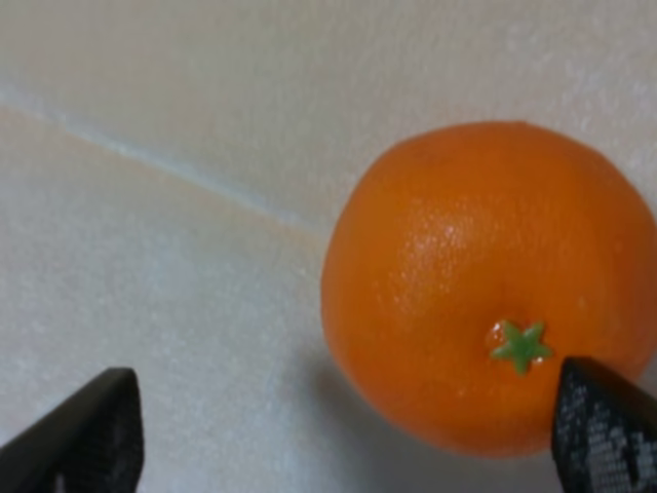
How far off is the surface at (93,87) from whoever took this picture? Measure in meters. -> About 0.167 m from the camera.
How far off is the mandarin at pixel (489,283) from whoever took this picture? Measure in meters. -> About 0.113 m from the camera.
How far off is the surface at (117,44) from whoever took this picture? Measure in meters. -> About 0.163 m from the camera.
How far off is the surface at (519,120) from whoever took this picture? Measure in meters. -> About 0.161 m from the camera.
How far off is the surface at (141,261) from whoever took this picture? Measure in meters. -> About 0.177 m from the camera.
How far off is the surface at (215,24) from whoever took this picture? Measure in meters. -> About 0.160 m from the camera.
